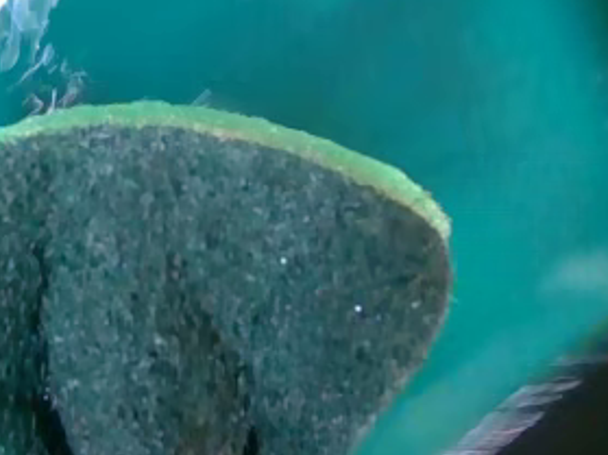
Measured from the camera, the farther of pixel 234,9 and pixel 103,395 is pixel 234,9.
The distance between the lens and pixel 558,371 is 180 mm.
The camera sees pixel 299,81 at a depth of 141 mm.
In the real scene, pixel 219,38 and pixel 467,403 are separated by 102 mm, point to point.
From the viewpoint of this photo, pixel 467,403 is 173 mm away.
